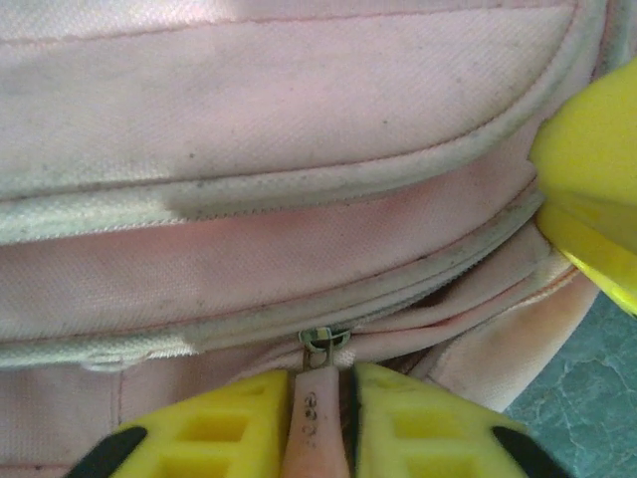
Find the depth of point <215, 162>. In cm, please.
Estimated at 5.9 centimetres.
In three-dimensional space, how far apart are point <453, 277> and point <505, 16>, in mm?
Best guess: 53 millimetres.
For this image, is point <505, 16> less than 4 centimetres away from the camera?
no
